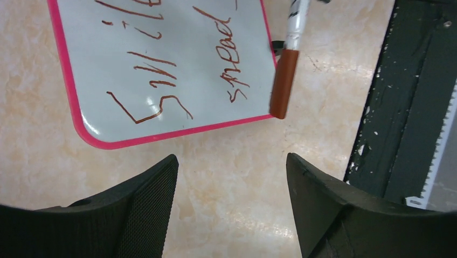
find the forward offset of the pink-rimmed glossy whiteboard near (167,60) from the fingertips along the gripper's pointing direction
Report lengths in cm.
12.7 centimetres

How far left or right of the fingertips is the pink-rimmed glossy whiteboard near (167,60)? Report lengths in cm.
Left: 6.7 centimetres

